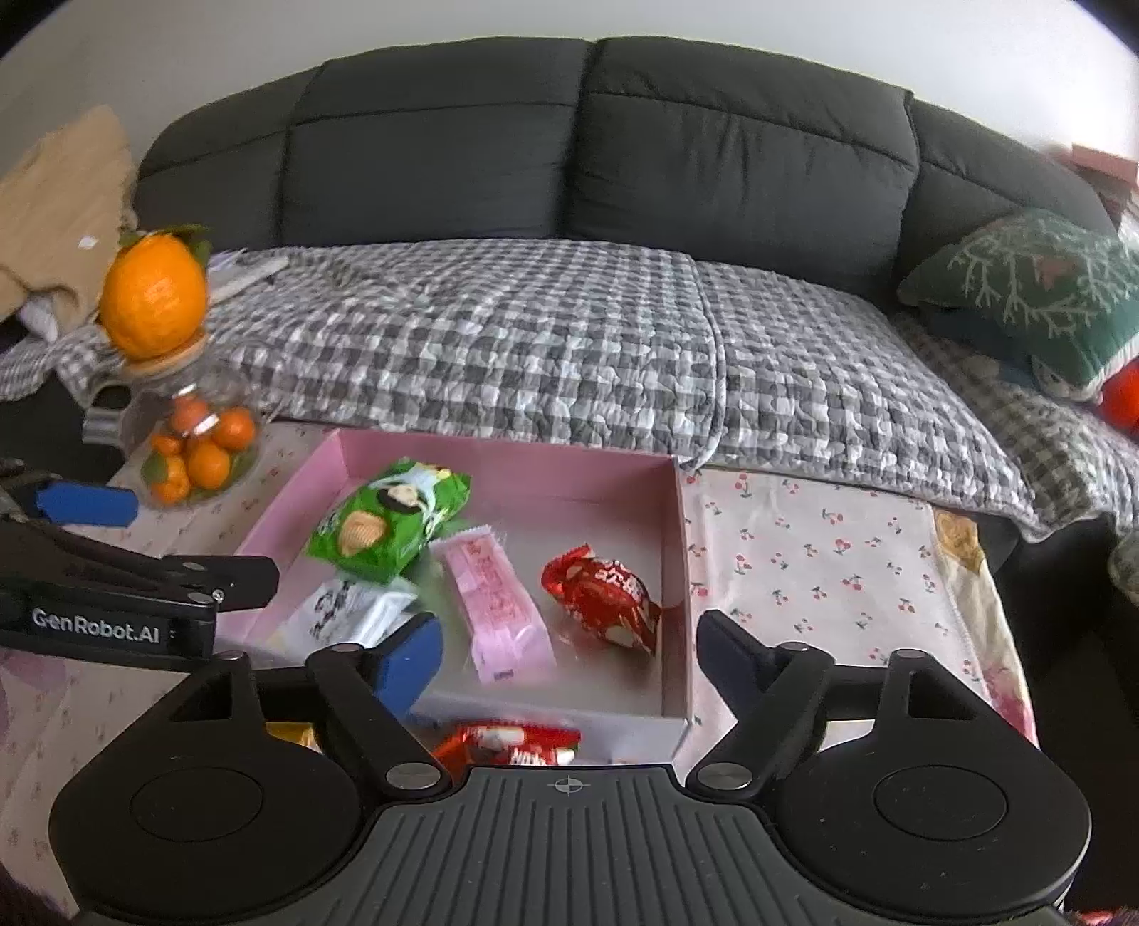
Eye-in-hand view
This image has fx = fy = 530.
What width must the gripper clear to close on the red candy wrapper located at (x=606, y=599)? In cm, please. -> Roughly 4.0 cm
Measure the red candy wrapper located at (x=606, y=599) for me, longest side. In cm, please. -> Roughly 7.3 cm
